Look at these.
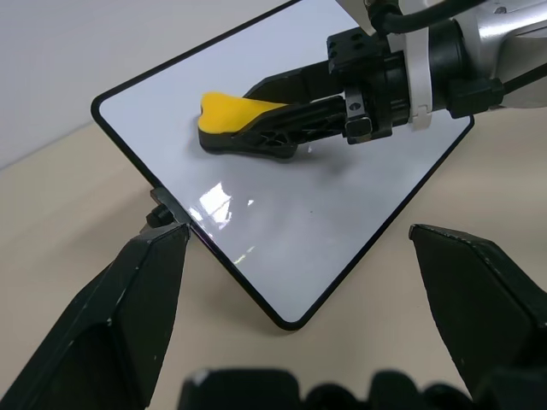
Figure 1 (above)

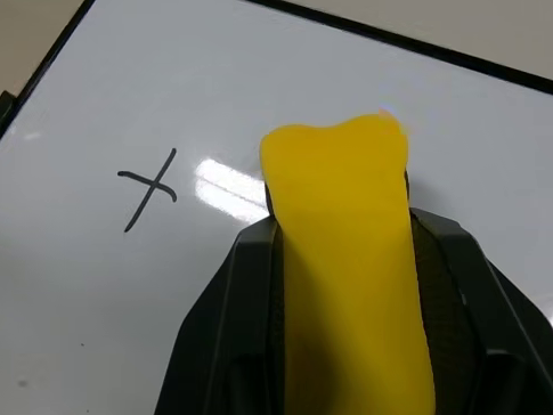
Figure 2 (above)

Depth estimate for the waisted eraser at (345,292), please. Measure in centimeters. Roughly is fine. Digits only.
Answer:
9
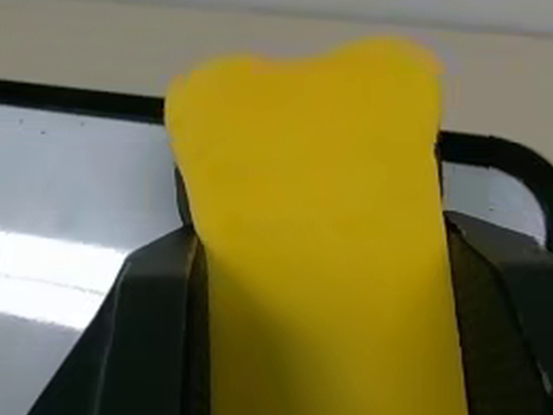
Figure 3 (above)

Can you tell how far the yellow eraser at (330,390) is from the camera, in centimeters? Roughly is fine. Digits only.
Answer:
9
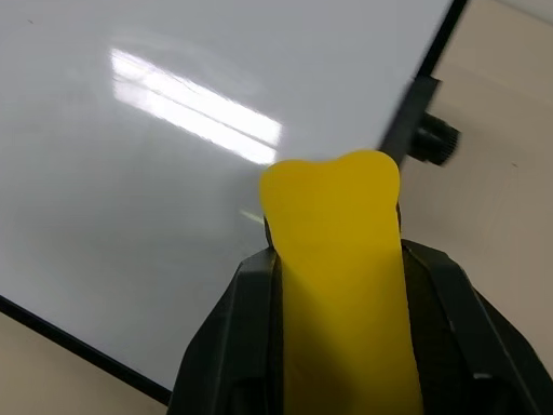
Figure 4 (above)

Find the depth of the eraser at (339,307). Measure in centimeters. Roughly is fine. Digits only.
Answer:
9
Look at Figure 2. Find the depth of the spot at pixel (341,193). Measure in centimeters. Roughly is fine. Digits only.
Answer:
10
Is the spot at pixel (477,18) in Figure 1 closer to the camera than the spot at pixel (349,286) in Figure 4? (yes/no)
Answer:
No.
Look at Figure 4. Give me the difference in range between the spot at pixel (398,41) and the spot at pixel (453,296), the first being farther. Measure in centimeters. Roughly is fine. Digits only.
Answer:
4
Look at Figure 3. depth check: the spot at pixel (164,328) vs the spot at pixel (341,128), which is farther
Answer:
spot at pixel (341,128)
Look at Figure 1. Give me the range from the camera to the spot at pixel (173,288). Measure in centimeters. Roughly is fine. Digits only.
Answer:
9
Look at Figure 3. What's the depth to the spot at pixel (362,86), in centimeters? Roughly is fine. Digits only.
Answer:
11
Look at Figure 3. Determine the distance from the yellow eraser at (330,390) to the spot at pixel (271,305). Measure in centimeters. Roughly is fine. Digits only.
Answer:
1
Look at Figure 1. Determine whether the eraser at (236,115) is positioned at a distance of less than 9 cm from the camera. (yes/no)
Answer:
No.
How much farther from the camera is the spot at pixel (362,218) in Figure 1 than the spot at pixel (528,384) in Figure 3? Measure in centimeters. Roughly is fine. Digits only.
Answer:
17
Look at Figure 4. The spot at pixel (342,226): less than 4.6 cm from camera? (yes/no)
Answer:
No.
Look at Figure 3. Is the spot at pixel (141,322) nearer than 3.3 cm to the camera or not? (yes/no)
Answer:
No.
